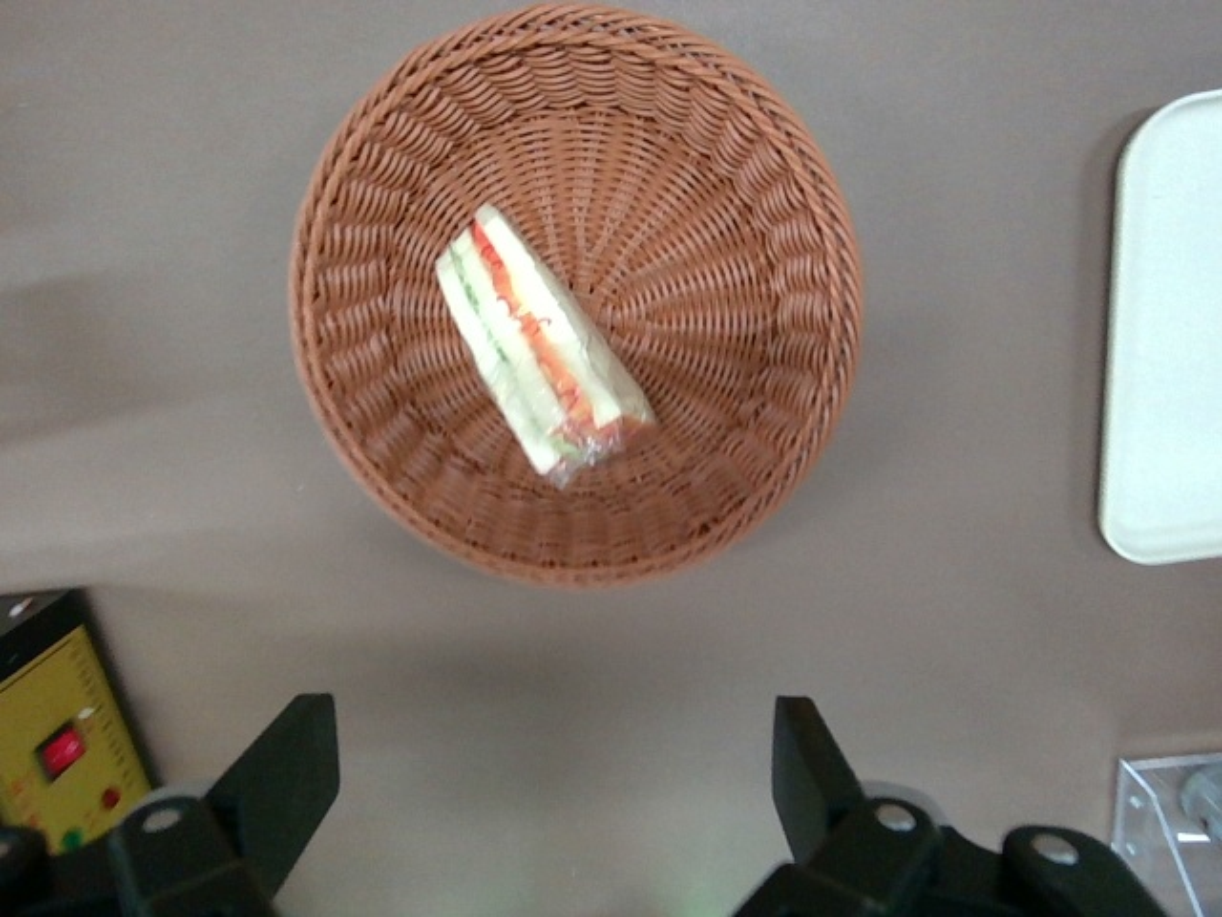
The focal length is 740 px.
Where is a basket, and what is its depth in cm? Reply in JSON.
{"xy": [652, 167], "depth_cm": 38.9}
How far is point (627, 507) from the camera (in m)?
0.45
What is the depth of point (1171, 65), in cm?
37.6
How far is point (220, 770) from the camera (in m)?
0.55
